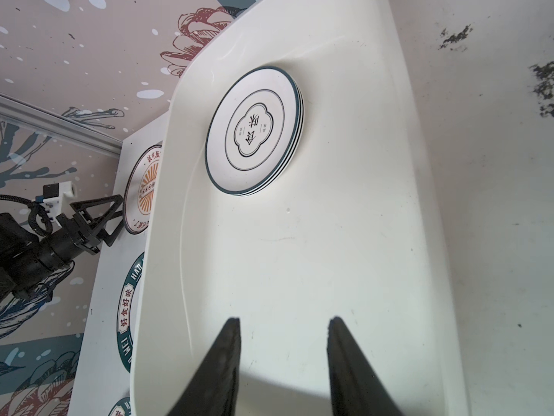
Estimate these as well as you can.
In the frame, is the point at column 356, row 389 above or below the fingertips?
Below
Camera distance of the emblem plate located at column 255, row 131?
37.2 cm
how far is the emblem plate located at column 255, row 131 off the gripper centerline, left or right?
Left: 3.6 cm
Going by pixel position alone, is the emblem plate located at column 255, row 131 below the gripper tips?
No
